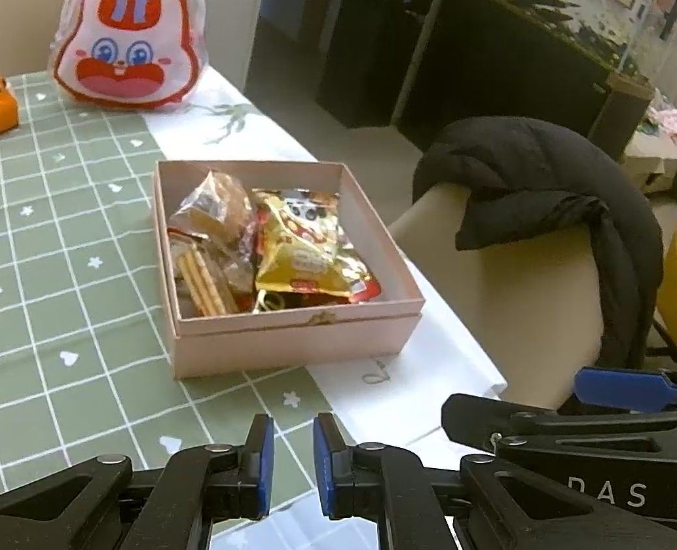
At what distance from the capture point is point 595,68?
161.1cm

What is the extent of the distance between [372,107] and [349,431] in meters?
2.367

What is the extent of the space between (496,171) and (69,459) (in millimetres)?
675

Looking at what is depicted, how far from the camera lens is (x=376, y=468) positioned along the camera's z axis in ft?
0.326

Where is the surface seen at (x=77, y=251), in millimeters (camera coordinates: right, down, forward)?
(-240, -25, 409)

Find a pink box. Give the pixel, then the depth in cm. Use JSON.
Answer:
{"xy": [296, 339], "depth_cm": 36.4}

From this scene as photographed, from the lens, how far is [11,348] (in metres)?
0.319

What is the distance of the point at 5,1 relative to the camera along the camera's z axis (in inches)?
34.44

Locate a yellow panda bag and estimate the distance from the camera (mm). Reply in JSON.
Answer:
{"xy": [302, 252], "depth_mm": 380}

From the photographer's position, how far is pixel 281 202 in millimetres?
397

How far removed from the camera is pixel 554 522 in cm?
6.6

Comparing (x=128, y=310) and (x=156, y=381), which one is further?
(x=128, y=310)

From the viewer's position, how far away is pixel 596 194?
631 mm

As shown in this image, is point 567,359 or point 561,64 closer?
point 567,359

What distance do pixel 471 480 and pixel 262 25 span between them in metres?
3.841

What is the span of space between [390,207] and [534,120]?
52.82 inches

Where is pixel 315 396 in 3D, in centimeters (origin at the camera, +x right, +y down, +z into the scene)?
(-1.7, 9.4, 37.4)

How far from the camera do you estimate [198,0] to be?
22.08 inches

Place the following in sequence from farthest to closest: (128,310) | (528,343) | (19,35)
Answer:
(19,35)
(528,343)
(128,310)
